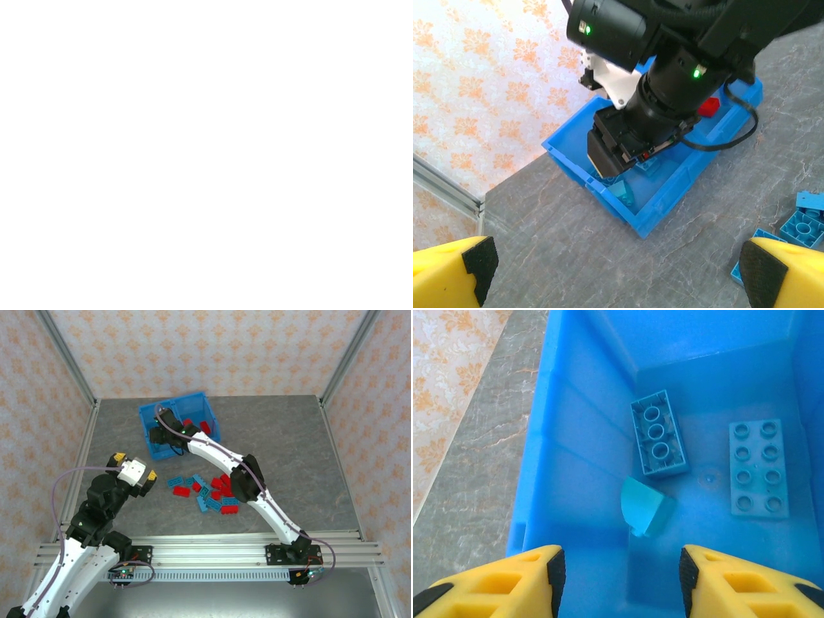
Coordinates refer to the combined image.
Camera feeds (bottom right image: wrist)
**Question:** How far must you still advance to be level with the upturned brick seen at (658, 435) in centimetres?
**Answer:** The remaining forward travel before the fingers are even with the upturned brick seen at (658, 435) is 11.9 centimetres.

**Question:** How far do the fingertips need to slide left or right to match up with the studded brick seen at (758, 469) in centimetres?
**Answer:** The sideways correction needed to align the end effector with the studded brick seen at (758, 469) is 8.6 centimetres right.

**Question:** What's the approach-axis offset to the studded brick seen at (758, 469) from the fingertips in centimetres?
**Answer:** To be level with the studded brick seen at (758, 469), the gripper must still advance 7.0 centimetres.

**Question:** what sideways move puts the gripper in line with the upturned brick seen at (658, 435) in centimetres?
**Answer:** The horizontal offset in the image from the tool tip to the upturned brick seen at (658, 435) is 2.9 centimetres right.

